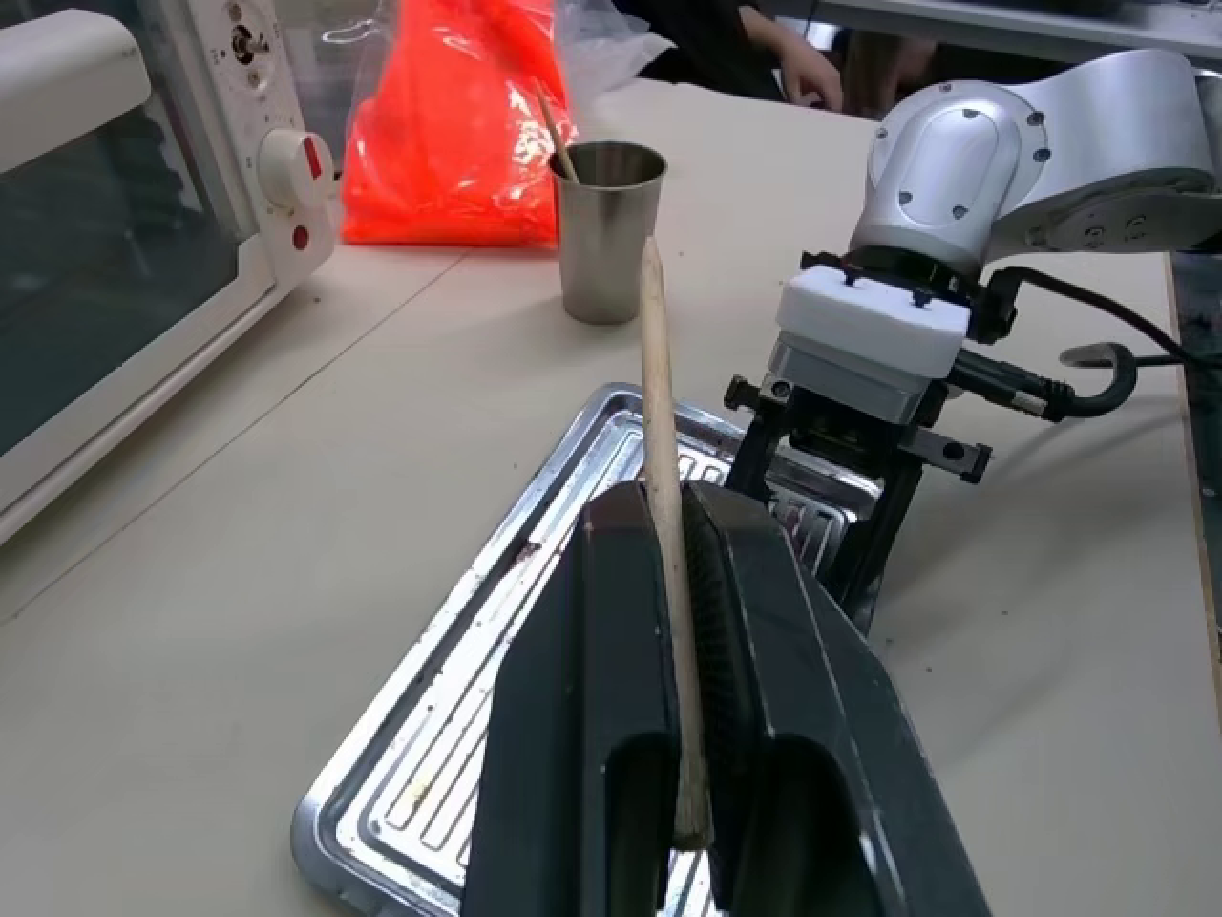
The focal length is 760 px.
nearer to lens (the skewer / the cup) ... skewer
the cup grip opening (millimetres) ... 51
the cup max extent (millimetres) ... 106
